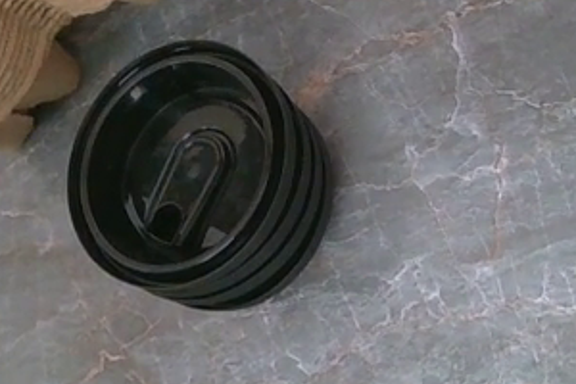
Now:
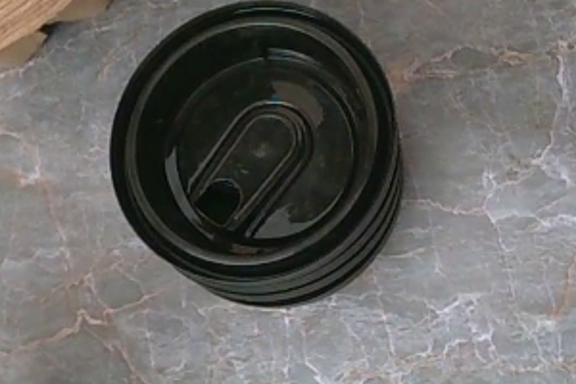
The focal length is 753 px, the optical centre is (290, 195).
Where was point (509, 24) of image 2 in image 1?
[403, 9]
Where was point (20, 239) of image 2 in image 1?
[46, 300]
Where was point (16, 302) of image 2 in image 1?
[51, 356]
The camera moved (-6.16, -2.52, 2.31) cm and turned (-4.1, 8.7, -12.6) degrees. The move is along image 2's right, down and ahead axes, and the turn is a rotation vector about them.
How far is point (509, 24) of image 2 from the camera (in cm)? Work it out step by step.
Same point in image 1: (403, 9)
Lens distortion: small
Without the rotation = (403, 9) rotated by (4.1, -8.7, 12.6) degrees = (334, -29)
Shift in x = 334 - 509 = -175 px
Pixels from centre = 334 - 290 = 44 px
Depth = (focal length × move right - pixels from centre × move ahead) / shift = (753 × (-6.16) - 44 × 2.31) / (-175) = (-4638.48 - 101.64) / (-175) = -4740.12 / (-175) = 27.1 cm
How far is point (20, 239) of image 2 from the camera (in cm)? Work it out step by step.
Same point in image 1: (46, 300)
Lens distortion: small
Without the rotation = (46, 300) rotated by (4.1, -8.7, 12.6) degrees = (-98, 179)
Shift in x = -98 - 20 = -118 px
Pixels from centre = -98 - 290 = -388 px
Depth = (focal length × move right - pixels from centre × move ahead) / shift = (753 × (-6.16) - (-388) × 2.31) / (-118) = (-4638.48 - (-896.28)) / (-118) = -3742.2 / (-118) = 31.7 cm
